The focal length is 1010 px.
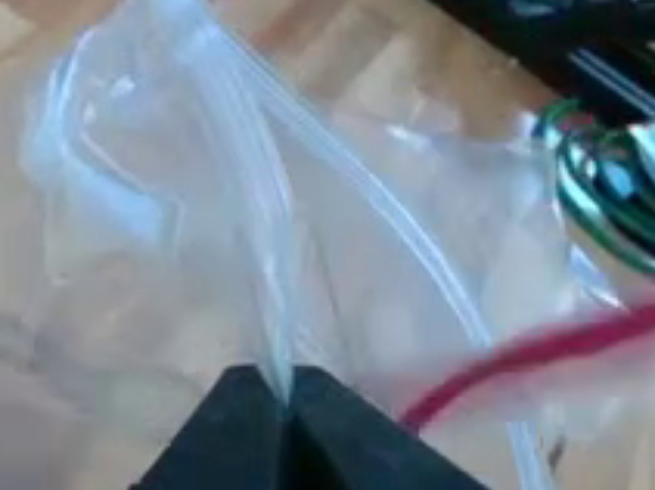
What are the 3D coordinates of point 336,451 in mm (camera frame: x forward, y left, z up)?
(83, 0, -17)

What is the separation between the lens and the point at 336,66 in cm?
51.4

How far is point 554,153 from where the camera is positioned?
0.551 meters

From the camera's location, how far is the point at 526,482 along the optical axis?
1.300 ft

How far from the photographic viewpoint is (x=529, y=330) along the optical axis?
45.5cm

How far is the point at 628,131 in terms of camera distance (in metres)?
0.570

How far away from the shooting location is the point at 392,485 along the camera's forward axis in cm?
7.7

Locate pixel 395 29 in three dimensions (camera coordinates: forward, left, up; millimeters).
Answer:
(560, -34, 117)

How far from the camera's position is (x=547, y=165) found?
542 mm

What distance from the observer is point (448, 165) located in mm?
504

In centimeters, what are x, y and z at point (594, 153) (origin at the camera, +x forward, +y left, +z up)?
(56.0, -13.7, 4.8)

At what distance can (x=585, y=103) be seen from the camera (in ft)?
1.946

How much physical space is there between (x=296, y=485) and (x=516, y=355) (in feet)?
1.216
